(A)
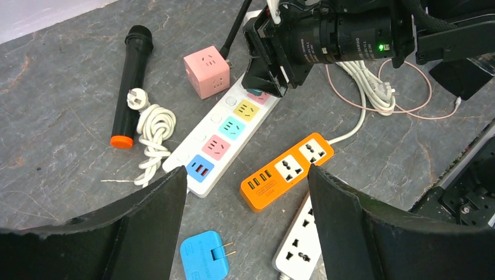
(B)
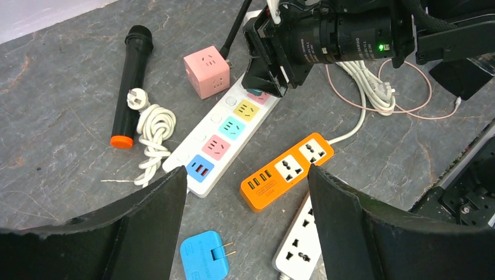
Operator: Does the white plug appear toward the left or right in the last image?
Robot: left
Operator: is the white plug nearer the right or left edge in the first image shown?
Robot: left
